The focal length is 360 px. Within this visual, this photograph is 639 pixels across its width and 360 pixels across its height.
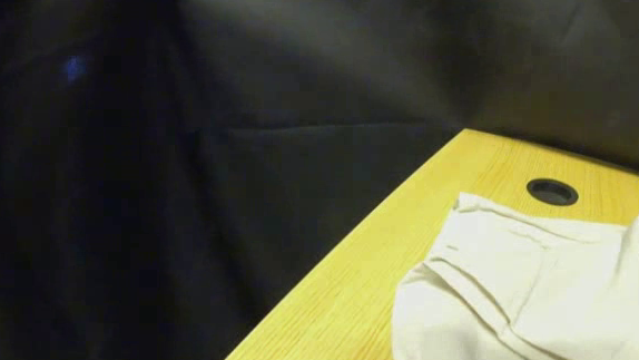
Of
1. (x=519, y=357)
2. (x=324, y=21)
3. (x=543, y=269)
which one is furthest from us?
(x=324, y=21)

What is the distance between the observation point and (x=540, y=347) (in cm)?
13.5

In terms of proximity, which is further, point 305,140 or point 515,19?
point 305,140

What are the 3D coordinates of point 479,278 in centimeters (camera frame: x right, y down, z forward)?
(9.5, 6.8, 19.2)

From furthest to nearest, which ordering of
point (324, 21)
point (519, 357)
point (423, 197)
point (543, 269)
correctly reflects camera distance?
point (324, 21)
point (423, 197)
point (543, 269)
point (519, 357)

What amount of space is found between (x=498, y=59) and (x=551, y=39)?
0.225ft

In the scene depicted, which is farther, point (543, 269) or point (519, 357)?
point (543, 269)

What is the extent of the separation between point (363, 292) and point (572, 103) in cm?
33.2

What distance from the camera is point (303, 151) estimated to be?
1.669 feet

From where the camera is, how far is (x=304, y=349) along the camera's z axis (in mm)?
177

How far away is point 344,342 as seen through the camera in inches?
6.94

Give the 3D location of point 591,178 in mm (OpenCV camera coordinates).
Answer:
(283, -11, 297)

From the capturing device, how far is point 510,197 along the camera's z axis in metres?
0.284

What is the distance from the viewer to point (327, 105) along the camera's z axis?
46.4 centimetres

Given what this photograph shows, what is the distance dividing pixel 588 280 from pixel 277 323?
199 millimetres

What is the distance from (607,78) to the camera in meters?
0.279

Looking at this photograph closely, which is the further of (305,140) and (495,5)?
(305,140)

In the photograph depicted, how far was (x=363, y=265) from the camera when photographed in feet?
0.761

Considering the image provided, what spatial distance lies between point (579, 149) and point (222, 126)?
499 millimetres

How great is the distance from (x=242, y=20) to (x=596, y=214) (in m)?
0.502

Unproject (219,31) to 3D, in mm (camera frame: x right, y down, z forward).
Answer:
(-163, -237, 462)

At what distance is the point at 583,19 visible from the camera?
0.264 meters

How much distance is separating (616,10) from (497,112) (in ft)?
0.674
